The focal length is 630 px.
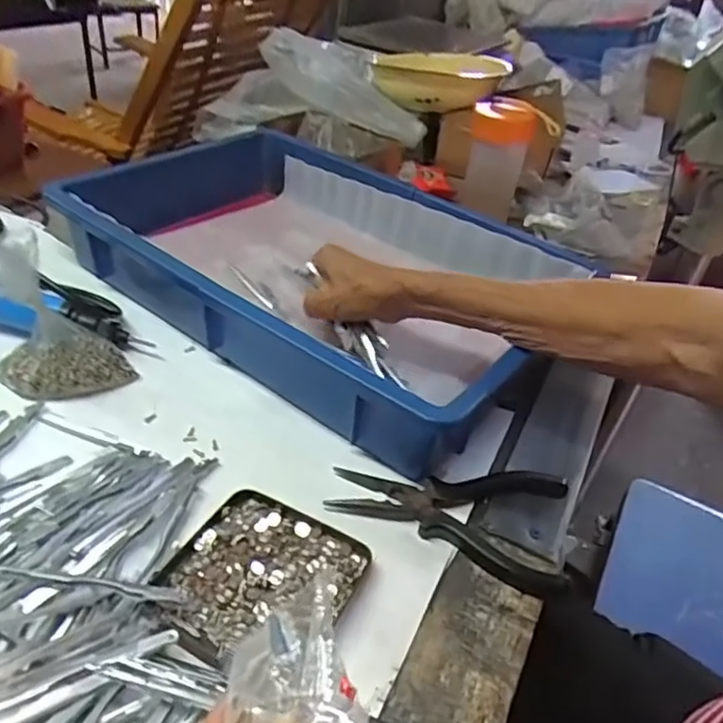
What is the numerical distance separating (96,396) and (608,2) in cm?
185.1

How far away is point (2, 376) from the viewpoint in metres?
0.460

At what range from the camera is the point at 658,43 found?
1778 millimetres

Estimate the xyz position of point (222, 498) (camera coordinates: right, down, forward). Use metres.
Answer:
(-0.087, 0.085, 0.389)

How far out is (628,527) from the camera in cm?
115.2

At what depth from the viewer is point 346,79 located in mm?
945

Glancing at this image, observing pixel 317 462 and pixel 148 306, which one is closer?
pixel 317 462

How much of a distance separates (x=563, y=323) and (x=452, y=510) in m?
0.143

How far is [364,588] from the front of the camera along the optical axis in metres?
0.362

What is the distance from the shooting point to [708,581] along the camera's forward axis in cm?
107.1

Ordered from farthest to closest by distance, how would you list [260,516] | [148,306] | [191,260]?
[191,260], [148,306], [260,516]

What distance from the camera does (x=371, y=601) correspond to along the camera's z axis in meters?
0.356

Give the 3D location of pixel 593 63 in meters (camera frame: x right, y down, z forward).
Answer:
(0.574, -0.738, 1.549)

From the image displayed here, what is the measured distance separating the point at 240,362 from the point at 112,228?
0.518 ft

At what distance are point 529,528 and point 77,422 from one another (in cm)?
31.9

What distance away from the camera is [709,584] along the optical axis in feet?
3.508

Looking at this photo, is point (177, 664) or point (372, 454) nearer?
point (177, 664)

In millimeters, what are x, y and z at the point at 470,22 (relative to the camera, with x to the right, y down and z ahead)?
(309, -963, 1774)

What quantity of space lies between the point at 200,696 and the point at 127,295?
38.5 cm

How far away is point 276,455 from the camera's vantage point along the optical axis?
0.437 m

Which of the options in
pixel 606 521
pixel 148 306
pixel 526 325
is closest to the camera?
pixel 526 325

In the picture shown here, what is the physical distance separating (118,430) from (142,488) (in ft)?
0.220

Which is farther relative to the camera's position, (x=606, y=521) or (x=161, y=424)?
(x=606, y=521)
